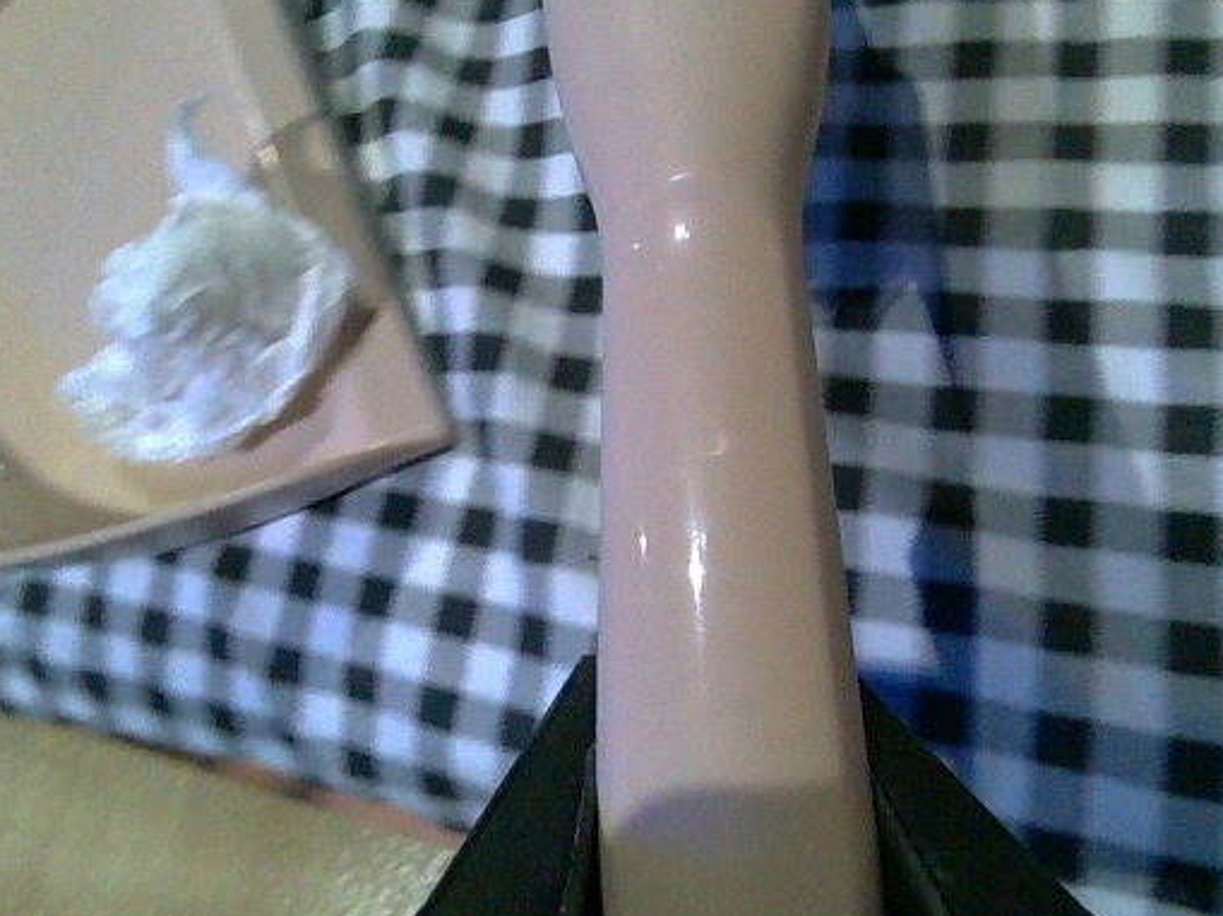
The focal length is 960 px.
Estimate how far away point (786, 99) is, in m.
0.10
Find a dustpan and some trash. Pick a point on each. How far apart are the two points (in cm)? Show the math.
Dustpan: pixel (6, 181), depth ≈ 25.8 cm
Trash: pixel (210, 325), depth ≈ 21.8 cm
Offset in the image plane ≈ 8.7 cm
Depth offset = 25.8 - 21.8 = 4.0 cm
Straight-line distance = √(offset in the image plane² + depth offset²) = √(8.7² + 4.0²) = 9.6 cm
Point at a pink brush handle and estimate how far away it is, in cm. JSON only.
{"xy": [702, 373], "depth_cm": 9.1}
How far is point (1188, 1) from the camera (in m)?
0.20
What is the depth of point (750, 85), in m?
0.10
